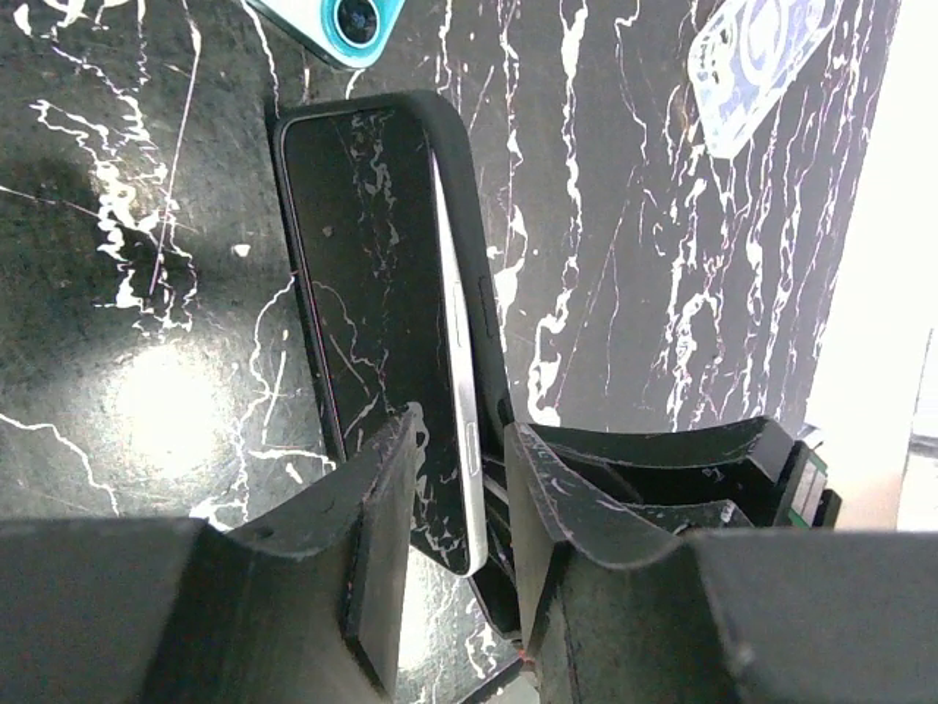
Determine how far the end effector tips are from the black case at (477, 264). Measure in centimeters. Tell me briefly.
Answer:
Right now, the black case at (477, 264) is 4.4cm from the gripper tips.
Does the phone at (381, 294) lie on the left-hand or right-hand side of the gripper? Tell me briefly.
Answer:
In the photo, the phone at (381, 294) is found to the left of the gripper.
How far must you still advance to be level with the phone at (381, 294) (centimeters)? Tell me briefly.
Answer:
The axial distance from the jaws to the phone at (381, 294) is 4.3cm.
